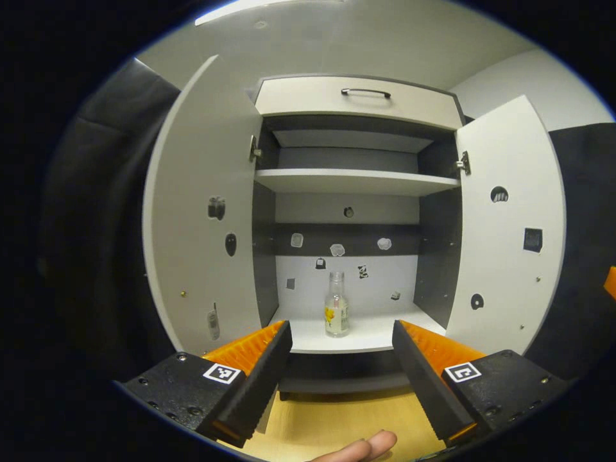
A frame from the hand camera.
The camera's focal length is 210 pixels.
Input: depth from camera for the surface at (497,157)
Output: 9 inches
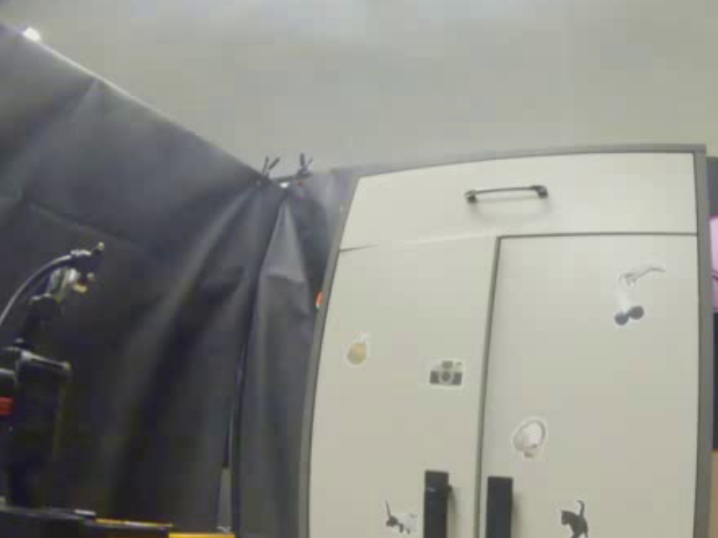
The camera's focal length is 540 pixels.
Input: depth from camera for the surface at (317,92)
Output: 111 inches
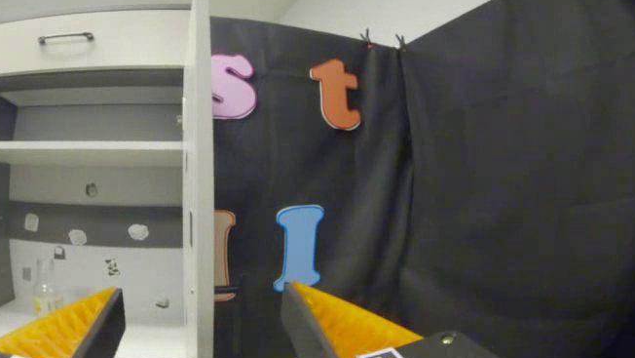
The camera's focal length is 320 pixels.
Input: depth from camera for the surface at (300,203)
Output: 38 inches
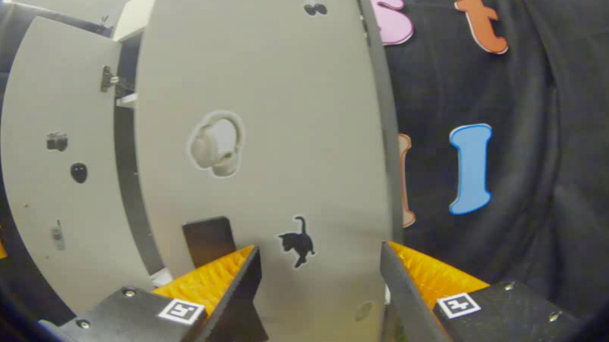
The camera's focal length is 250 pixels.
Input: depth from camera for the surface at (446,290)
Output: 3 inches
